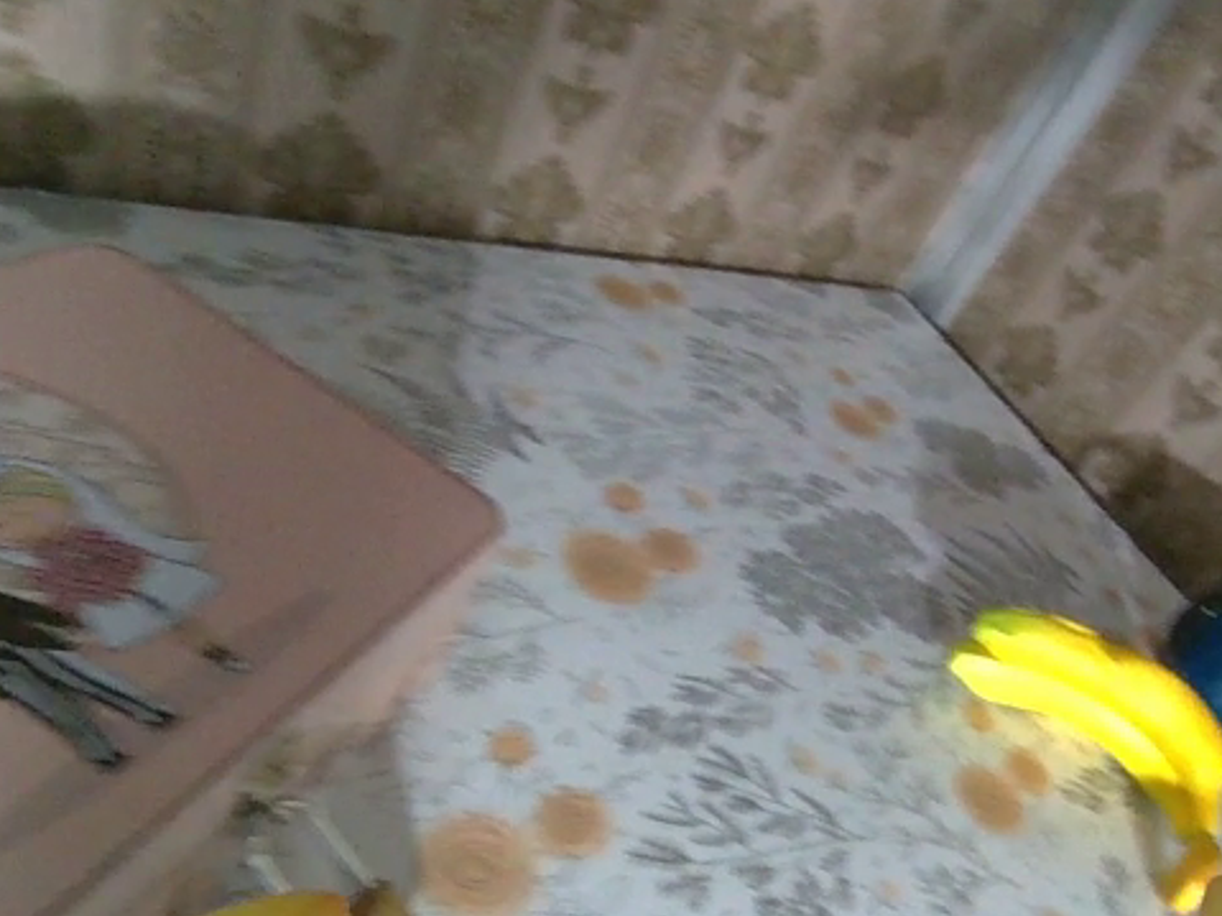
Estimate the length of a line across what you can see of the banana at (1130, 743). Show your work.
True size ≈ 15.5 cm
Edges: (1005, 610), (1217, 835)
Size in pixels = √((1217 - 1005)² + (835 - 610)²) = 309 px
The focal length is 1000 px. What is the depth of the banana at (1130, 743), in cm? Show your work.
Depth = focal length × true size / size in pixels = 1000 × 15.5 / 309 = 50.2 cm
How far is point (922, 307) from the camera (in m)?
0.953
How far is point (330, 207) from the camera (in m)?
0.573
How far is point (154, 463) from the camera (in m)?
0.287
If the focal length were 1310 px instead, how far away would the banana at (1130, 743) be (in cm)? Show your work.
Depth = focal length × true size / size in pixels = 1310 × 15.5 / 309 = 65.7 cm
